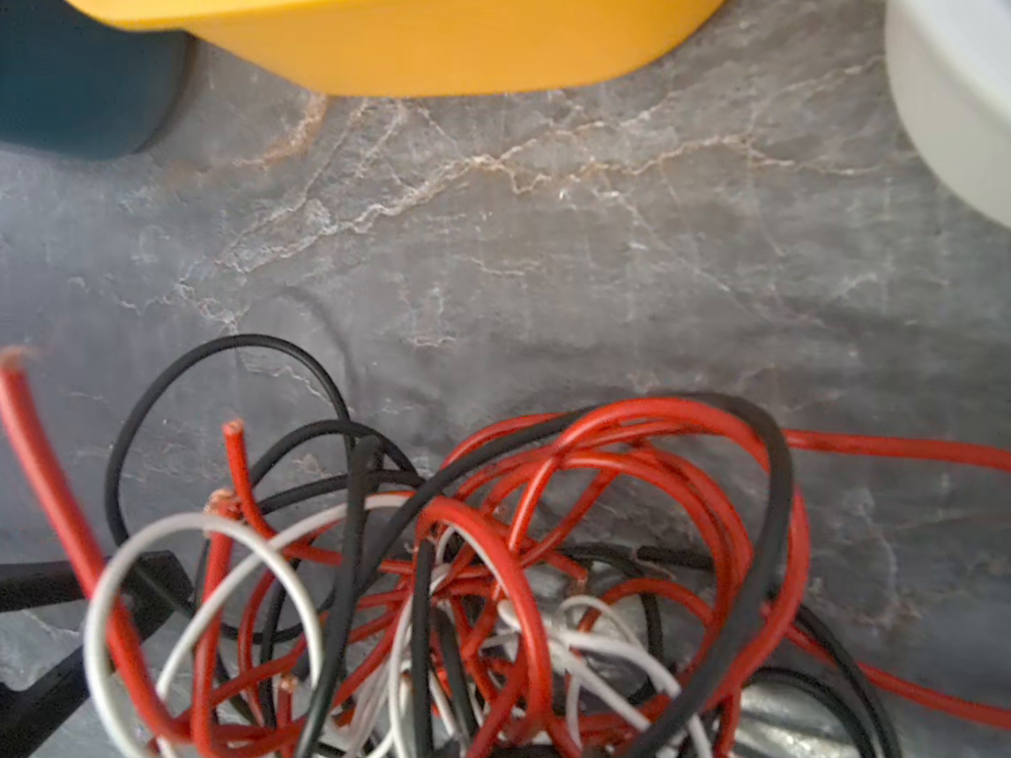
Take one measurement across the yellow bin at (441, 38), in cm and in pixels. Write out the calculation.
Actual span ≈ 12.0 cm
Opposite edges: (91, 15), (709, 15)
Span in the image = 709 - 91 = 618 px
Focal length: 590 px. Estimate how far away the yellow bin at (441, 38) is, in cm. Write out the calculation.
Distance = focal length · actual span / span in the image = 590 · 12.0 / 618 = 11.5 cm
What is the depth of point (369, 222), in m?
0.17
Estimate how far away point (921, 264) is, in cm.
11.5
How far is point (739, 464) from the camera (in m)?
0.13
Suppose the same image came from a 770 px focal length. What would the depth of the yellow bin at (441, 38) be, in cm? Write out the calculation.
Distance = focal length · actual span / span in the image = 770 · 12.0 / 618 = 15.0 cm
